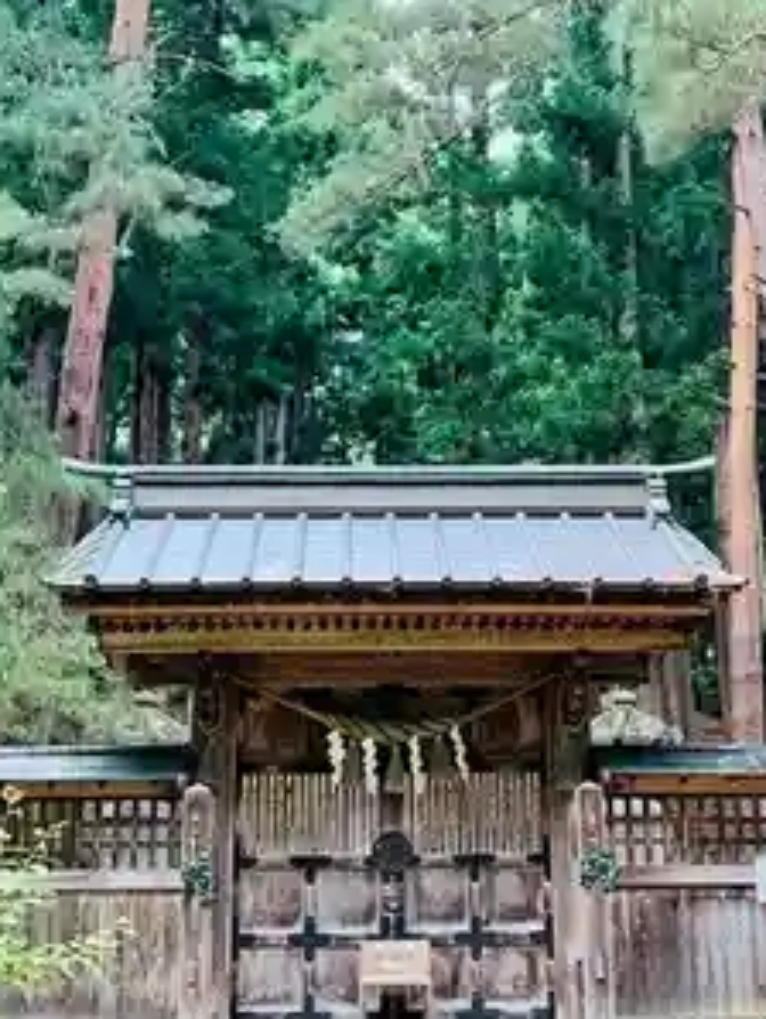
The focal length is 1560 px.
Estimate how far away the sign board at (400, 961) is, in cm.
709.4
